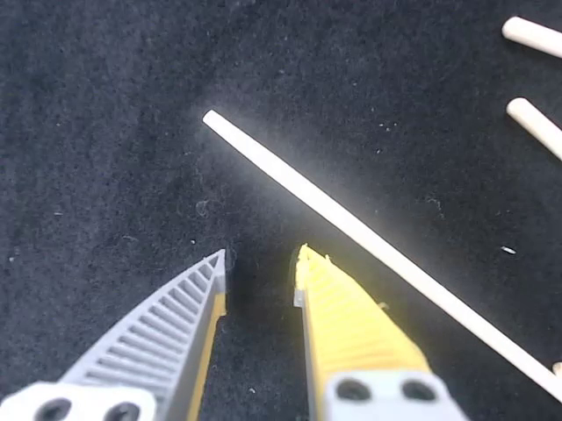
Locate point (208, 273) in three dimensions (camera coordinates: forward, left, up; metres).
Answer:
(0.111, 0.017, -0.019)

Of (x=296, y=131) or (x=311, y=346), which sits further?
(x=296, y=131)

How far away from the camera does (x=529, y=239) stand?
0.129 m

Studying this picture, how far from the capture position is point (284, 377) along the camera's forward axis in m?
0.130

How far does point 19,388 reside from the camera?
0.130 metres

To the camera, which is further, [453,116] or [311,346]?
[453,116]

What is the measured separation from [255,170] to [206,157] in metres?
0.015

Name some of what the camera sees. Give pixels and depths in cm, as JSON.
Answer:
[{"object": "chopstick", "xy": [351, 231], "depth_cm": 12.6}, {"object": "desk", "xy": [106, 132], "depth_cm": 12.1}]

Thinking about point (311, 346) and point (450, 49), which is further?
point (450, 49)

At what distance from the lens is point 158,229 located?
0.125 meters

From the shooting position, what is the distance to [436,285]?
0.129 meters

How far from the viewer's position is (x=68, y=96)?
0.120 m

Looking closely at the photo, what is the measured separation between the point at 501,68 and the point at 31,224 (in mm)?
152

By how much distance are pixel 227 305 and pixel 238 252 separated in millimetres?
18

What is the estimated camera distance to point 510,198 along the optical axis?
0.127m

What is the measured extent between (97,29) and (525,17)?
12.8cm

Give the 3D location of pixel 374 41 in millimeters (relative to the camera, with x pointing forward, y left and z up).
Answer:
(120, -31, 49)

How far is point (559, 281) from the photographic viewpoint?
13.1 cm
